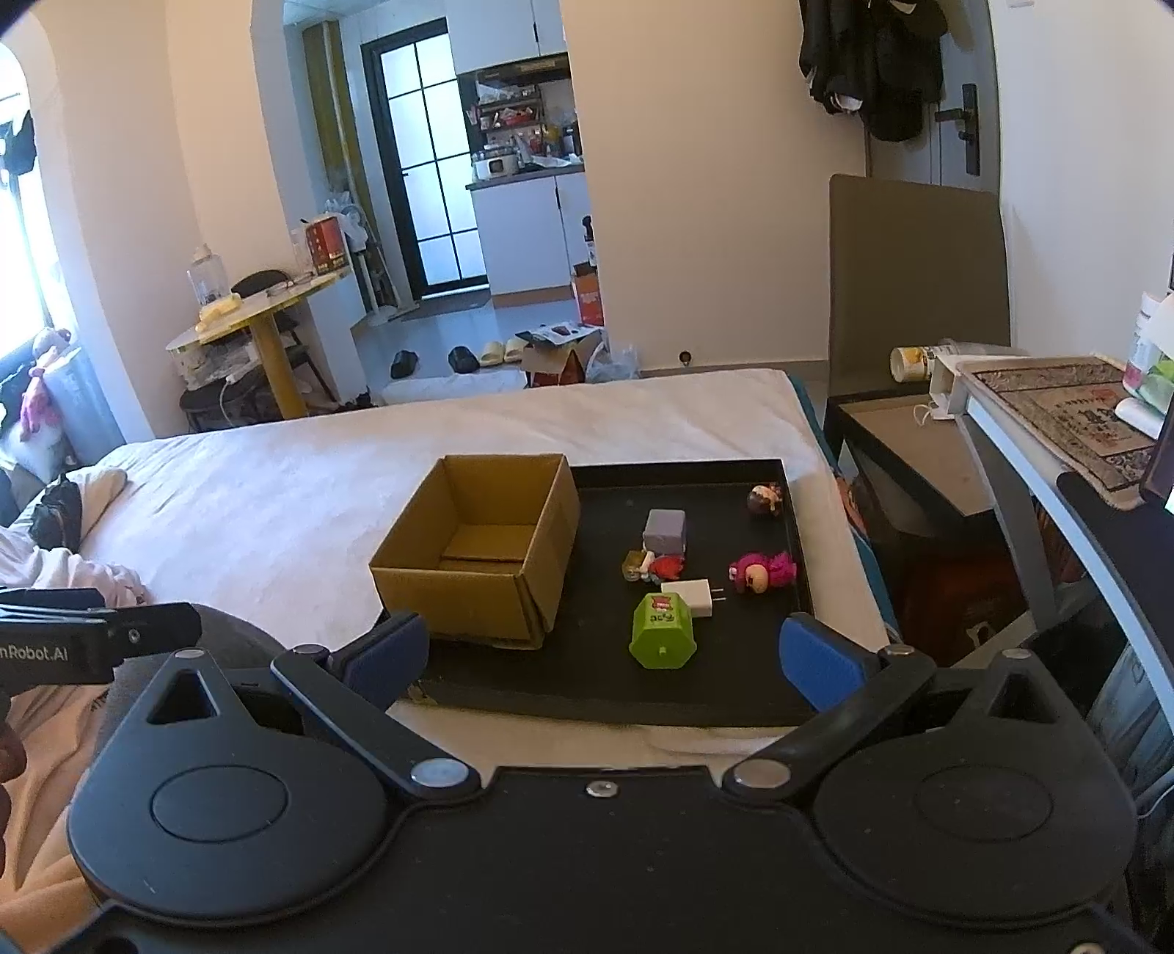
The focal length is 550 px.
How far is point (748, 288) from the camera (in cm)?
175.4
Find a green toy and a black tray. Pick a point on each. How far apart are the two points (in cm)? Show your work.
Green toy: pixel (661, 632), depth ≈ 44.1 cm
Black tray: pixel (610, 683), depth ≈ 45.8 cm
Difference in the image plane ≈ 6.7 cm
Depth difference = 45.8 − 44.1 = 1.7 cm
Total distance = √(difference in the image plane² + depth difference²) = √(6.7² + 1.7²) = 6.9 cm
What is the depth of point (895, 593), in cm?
68.0
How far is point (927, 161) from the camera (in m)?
1.043
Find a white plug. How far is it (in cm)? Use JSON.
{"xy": [694, 596], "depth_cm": 50.7}
